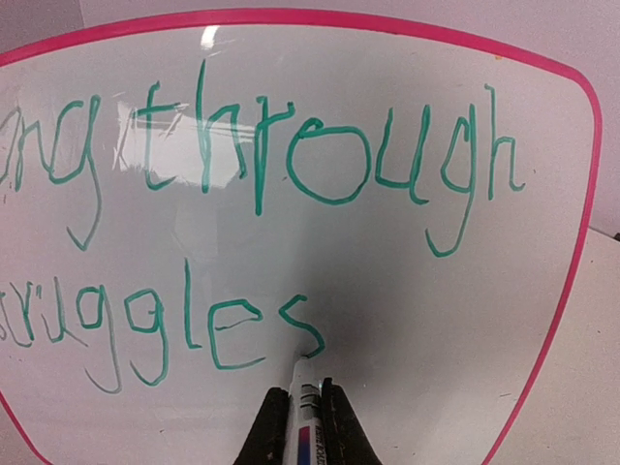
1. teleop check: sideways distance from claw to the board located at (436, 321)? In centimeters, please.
Something like 5.7cm to the right.
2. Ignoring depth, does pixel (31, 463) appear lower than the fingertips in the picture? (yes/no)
Yes.
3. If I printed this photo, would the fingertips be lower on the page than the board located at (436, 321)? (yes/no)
Yes.
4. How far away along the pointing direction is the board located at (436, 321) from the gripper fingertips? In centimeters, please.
Around 4.5cm forward.
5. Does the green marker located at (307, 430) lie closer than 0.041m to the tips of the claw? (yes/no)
yes
